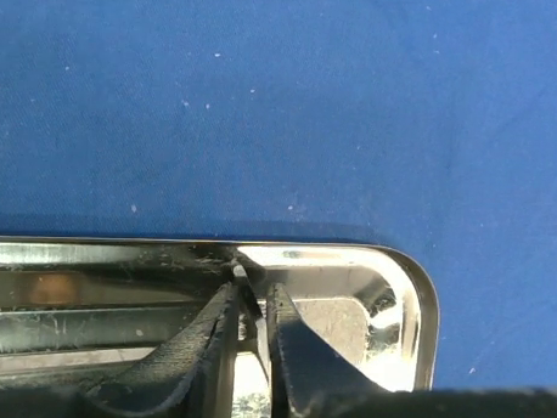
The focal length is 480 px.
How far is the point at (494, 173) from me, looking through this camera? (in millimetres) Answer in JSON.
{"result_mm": 189}
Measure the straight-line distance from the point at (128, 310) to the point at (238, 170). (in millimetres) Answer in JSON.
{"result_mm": 52}
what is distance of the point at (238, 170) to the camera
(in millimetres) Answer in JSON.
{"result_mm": 144}
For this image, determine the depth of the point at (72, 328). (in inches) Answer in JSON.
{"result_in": 5.1}
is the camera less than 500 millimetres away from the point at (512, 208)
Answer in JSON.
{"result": true}
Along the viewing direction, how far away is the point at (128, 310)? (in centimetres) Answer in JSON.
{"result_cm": 13.5}
